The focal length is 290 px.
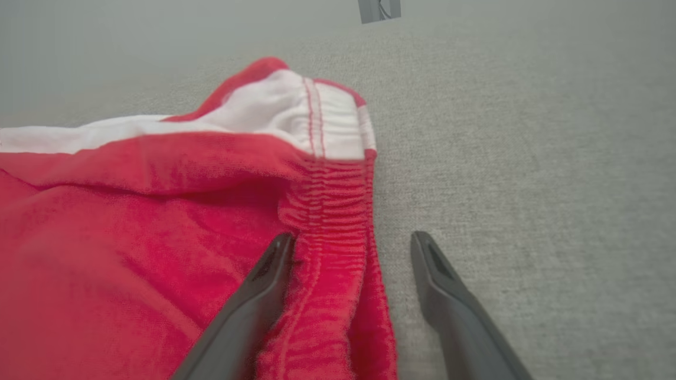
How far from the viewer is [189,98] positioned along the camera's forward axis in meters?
0.24

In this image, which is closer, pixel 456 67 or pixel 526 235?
pixel 526 235

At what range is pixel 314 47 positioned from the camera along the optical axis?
0.796ft

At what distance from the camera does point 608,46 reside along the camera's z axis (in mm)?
147

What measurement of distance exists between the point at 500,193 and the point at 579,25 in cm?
14.7

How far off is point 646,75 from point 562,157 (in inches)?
2.79

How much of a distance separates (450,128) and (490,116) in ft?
0.06

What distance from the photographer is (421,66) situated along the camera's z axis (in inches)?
6.99

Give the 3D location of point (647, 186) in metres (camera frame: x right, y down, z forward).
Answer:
(0.102, -0.002, 0.090)

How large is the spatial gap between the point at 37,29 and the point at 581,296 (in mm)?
948

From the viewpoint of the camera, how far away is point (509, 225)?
93mm

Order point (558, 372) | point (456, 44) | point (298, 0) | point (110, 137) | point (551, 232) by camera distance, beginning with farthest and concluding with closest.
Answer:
point (298, 0), point (456, 44), point (110, 137), point (551, 232), point (558, 372)

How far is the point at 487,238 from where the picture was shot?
93 millimetres

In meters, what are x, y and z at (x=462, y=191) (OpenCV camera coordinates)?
(0.046, 0.001, 0.107)

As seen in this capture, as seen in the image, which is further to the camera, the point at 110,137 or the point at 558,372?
the point at 110,137

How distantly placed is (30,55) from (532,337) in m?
1.00

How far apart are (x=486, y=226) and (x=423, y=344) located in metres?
0.04

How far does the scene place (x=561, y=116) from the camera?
120 mm

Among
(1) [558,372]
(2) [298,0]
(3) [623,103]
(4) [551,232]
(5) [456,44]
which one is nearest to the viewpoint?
(1) [558,372]

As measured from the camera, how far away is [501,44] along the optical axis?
0.571ft

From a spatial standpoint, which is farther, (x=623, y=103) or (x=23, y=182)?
(x=23, y=182)

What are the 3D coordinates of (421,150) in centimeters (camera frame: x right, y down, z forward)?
(3.6, -1.7, 12.7)

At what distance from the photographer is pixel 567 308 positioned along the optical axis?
2.89 inches
